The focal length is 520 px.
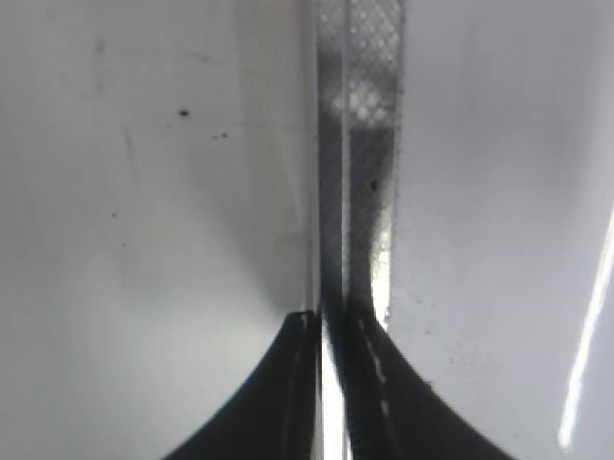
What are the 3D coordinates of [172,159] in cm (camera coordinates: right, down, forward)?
(-2.7, -1.4, 10.6)

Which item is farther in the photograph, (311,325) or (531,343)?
(531,343)

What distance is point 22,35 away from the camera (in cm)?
9.4

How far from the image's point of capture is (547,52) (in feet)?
0.343

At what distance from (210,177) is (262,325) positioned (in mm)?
38

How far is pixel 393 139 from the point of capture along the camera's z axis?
10.4 centimetres

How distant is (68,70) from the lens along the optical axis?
0.097 metres

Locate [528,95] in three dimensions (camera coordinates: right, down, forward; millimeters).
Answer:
(46, -28, 108)

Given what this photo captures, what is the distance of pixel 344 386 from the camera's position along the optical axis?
0.402 ft

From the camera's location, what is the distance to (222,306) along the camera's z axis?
123 mm

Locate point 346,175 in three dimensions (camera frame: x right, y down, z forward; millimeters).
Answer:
(8, -11, 107)

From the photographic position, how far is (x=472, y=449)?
0.069m

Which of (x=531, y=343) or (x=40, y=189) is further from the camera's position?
(x=531, y=343)

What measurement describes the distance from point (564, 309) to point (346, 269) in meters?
0.060

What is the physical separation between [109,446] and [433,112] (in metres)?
0.115

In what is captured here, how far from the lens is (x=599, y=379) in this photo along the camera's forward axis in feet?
0.472

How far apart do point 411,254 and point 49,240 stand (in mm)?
78

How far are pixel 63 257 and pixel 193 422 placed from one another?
5.3 centimetres

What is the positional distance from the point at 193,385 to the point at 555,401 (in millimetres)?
97

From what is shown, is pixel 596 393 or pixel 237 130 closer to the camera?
pixel 237 130

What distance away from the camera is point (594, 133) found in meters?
0.113
